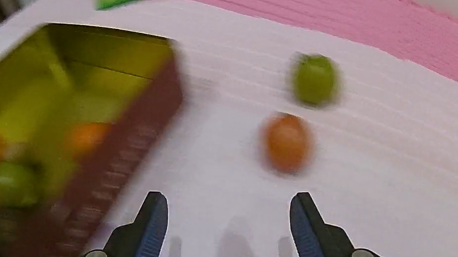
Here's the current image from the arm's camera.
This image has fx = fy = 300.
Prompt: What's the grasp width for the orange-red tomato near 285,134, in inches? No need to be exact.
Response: 1

